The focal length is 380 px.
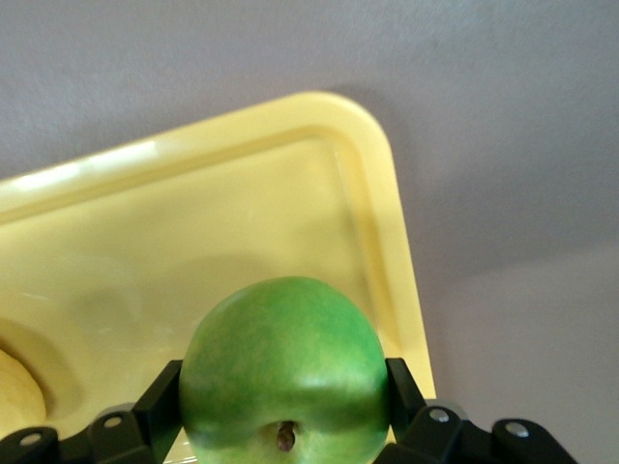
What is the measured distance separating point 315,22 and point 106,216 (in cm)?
15.4

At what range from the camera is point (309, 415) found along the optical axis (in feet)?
0.398

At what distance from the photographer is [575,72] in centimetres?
18.6

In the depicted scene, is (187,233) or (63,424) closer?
(187,233)

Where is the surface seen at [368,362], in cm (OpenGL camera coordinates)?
(2.0, -4.6, -13.2)

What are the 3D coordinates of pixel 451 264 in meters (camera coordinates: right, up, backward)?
(0.085, -0.019, -0.228)

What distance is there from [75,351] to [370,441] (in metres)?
0.218

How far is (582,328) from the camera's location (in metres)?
0.246

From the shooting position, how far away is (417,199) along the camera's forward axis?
21.2 centimetres

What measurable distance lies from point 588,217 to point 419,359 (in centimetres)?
12.9

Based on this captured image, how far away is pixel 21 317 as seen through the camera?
241 mm

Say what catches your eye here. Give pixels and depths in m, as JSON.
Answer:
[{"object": "green apple", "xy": [282, 372], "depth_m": 0.120}]

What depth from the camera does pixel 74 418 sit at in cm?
27.6

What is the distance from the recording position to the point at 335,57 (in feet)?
0.603

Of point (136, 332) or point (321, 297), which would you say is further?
point (136, 332)

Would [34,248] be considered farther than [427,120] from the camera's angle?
Yes

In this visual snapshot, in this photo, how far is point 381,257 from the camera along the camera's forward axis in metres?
0.195

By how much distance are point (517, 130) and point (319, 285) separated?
138 millimetres
